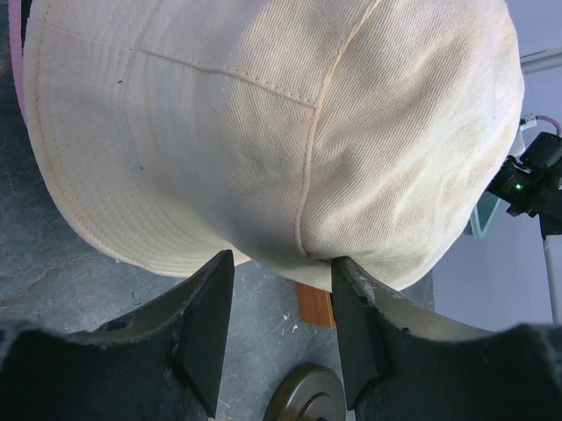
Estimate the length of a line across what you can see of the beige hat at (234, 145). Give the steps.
Physical span ≈ 22.8 cm
Edges: (32, 145), (510, 145)
Span in the image = 510 − 32 = 478 px
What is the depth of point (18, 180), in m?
0.232
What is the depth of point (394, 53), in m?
0.102
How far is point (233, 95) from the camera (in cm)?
10.9
